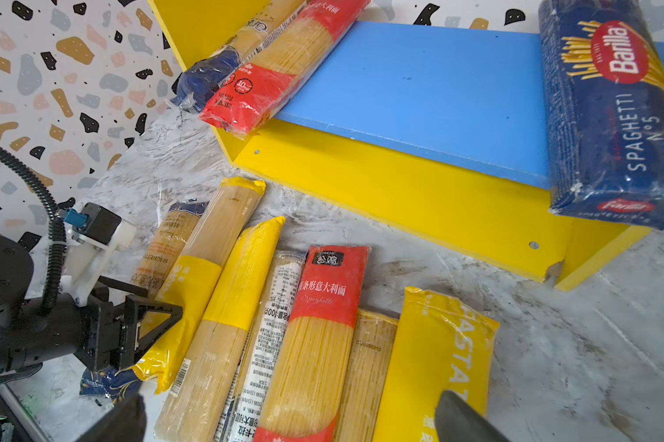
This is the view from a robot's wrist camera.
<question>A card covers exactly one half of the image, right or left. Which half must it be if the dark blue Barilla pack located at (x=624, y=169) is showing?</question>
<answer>Left.</answer>
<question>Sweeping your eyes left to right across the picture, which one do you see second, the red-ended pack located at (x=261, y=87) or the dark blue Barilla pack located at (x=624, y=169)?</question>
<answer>The dark blue Barilla pack.</answer>
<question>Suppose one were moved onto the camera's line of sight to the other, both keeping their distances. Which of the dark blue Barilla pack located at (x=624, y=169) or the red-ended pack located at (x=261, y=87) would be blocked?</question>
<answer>The red-ended pack.</answer>
